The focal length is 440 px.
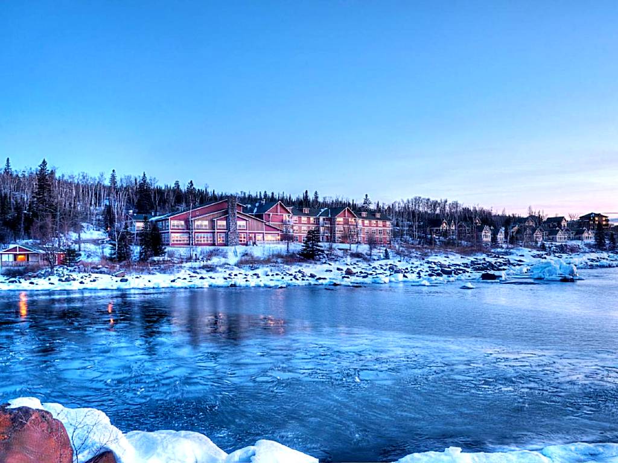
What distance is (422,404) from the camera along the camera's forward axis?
889cm

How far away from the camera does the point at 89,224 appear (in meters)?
75.1

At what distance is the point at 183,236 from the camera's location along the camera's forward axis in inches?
2288

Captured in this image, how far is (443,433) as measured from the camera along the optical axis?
749 centimetres

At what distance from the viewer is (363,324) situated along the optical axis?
63.5 ft

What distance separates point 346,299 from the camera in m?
28.8

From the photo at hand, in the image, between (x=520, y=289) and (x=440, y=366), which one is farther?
(x=520, y=289)

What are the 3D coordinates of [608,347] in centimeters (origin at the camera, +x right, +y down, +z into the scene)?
(942, 365, 1391)

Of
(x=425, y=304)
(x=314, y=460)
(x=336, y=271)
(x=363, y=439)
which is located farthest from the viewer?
(x=336, y=271)

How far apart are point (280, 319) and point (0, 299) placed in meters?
20.1

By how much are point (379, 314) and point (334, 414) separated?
1407 cm

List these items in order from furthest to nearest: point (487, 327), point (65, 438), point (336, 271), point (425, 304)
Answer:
1. point (336, 271)
2. point (425, 304)
3. point (487, 327)
4. point (65, 438)

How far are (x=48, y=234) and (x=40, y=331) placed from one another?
37.5 m

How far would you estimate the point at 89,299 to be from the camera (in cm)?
2844

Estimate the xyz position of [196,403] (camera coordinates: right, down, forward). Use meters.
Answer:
(-2.33, 3.57, 9.16)

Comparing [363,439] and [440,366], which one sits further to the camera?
[440,366]

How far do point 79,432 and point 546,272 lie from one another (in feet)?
154

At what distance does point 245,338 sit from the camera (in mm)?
15930

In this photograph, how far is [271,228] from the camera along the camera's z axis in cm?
6556

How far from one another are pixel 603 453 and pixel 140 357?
11.6 meters

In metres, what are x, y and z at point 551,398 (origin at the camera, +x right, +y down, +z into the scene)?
(5.00, 3.44, 9.10)

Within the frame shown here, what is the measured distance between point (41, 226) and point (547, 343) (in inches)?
2330
